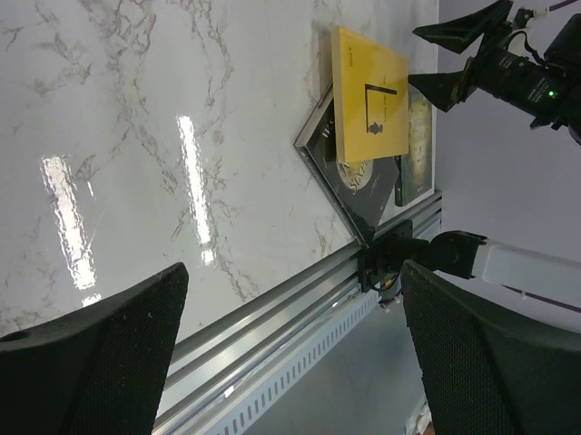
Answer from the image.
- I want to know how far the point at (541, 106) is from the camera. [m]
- 0.453 meters
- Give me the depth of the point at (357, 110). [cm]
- 42.5 centimeters
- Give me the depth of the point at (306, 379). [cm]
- 46.8 centimeters
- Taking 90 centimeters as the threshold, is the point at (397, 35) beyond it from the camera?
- no
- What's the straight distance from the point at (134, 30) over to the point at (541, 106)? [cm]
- 47.7 centimeters
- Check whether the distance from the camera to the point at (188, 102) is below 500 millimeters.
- yes
